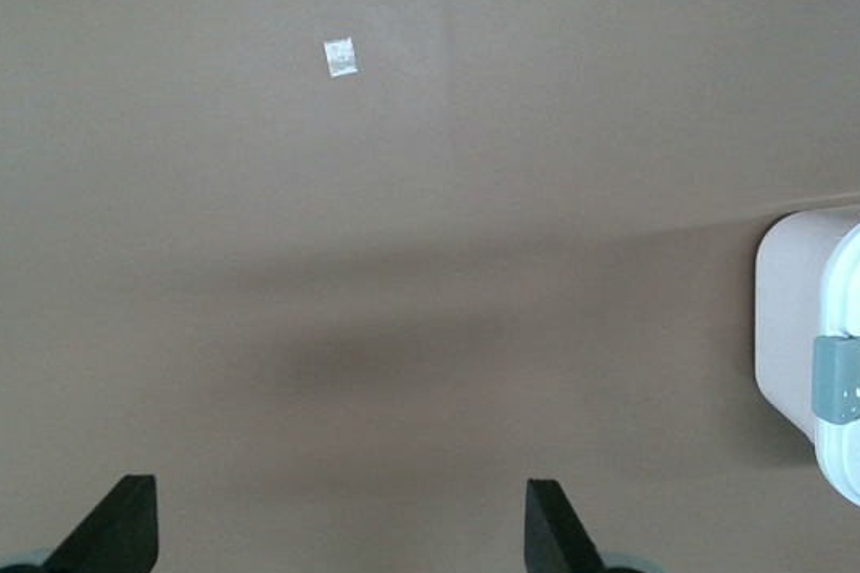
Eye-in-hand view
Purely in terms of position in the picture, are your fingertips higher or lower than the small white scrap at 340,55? Lower.
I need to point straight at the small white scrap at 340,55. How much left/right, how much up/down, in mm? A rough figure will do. 28 millimetres left / 203 millimetres up.
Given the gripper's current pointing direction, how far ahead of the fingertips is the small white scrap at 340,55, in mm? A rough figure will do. 396 millimetres.
